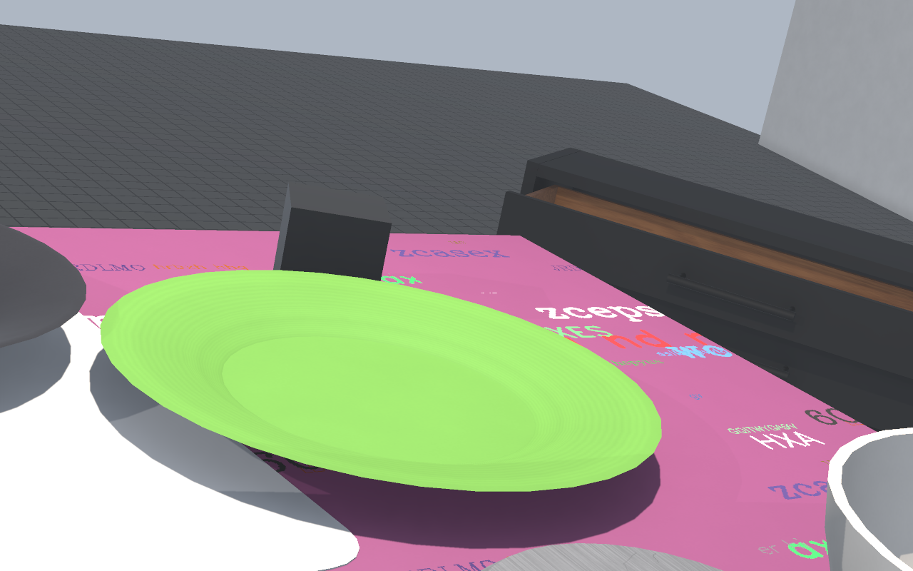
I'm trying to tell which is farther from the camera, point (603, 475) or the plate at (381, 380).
the plate at (381, 380)
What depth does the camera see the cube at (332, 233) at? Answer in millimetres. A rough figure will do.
approximately 549 millimeters
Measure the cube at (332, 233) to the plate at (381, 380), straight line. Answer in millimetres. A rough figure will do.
approximately 79 millimeters
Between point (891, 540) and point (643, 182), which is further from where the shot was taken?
point (643, 182)
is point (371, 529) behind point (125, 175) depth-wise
no
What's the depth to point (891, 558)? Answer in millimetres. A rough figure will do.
approximately 312 millimeters
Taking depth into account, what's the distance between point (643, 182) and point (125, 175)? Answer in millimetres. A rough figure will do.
approximately 1729 millimeters
